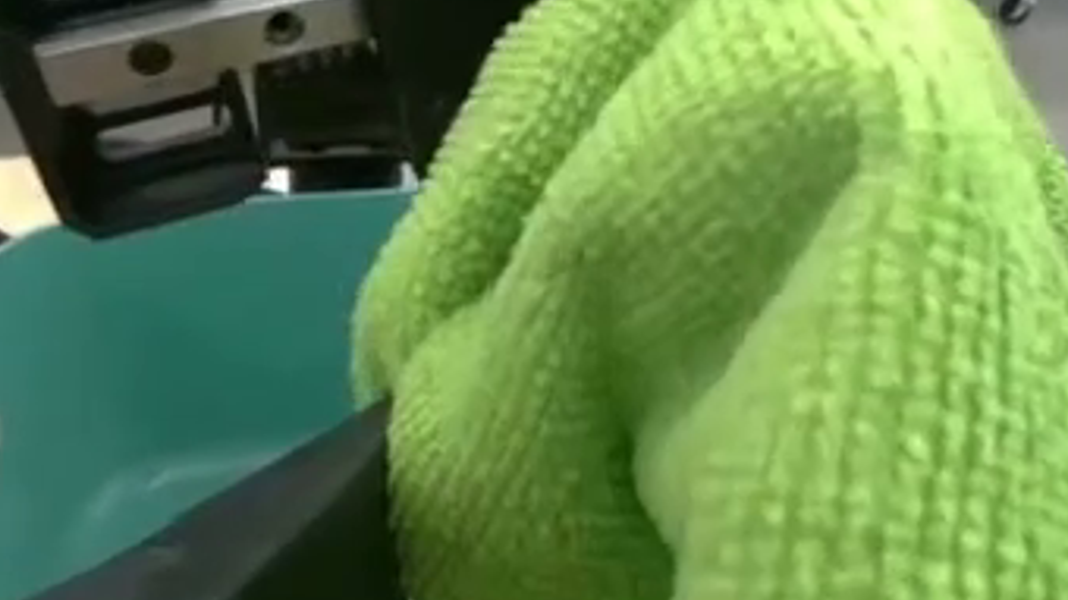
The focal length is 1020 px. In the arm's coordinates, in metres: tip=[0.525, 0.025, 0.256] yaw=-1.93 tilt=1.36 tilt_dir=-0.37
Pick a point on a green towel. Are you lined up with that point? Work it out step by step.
Green towel: pixel (793, 400)
Going straight down, the gripper lands at: (696, 439)
Gap right in the image ≈ 0.000 m
Gap up in the image ≈ -0.031 m (measured in the arm's xy plane; from this camera angle, the point appears above the landing spot)
Image right, in the arm's axes = (cos(yaw), sin(yaw)) = (cos(-1.93), sin(-1.93)) = (-0.352, -0.936)
Image up, in the arm's axes = (-sin(yaw), cos(yaw)) = (0.936, -0.352)
Move = gap right × image right + gap up × image up = 0.000 × (-0.352, -0.936) + (-0.031) × (0.936, -0.352) = (-0.029, 0.011) m
New position = tip + move = (0.525, 0.025) + (-0.029, 0.011) = (0.496, 0.036) m
Distance to move = √((-0.029)² + 0.011²) = 0.031 m
Lined up (within 0.02 m)? 0.031 ≥ 0.02, so no
